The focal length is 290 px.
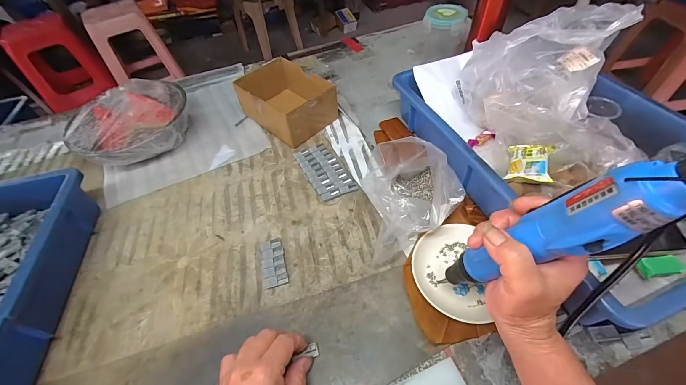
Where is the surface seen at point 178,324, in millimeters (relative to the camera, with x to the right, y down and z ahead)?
(-202, 162, 361)

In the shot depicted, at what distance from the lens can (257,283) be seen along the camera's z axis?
1.259ft

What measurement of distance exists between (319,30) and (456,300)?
2.633m

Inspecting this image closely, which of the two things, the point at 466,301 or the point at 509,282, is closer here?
the point at 509,282

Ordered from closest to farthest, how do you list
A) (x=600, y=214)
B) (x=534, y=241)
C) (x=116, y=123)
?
(x=600, y=214) → (x=534, y=241) → (x=116, y=123)

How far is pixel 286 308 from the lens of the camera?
1.176 ft

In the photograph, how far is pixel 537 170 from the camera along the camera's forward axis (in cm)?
38.9

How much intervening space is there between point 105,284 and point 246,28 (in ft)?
7.438

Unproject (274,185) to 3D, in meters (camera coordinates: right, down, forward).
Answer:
(-0.113, -0.011, 0.487)

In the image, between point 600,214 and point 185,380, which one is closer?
point 600,214

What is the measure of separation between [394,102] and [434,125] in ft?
0.593

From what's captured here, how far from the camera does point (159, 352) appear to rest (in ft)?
1.137

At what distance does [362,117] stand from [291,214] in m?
0.251

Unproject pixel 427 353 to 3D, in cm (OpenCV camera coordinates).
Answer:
(9.0, 17.1, 31.3)

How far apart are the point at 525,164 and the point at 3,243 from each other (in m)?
0.721

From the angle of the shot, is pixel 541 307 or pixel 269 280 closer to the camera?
pixel 541 307

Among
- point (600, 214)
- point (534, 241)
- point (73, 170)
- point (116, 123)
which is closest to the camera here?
point (600, 214)

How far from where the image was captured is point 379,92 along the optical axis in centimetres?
61.8

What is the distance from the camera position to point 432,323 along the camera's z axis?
31.7 cm

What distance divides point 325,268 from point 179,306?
0.191m

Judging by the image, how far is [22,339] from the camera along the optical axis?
32.4 cm

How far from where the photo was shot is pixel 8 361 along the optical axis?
1.003 feet

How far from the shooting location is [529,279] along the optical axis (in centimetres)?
20.9
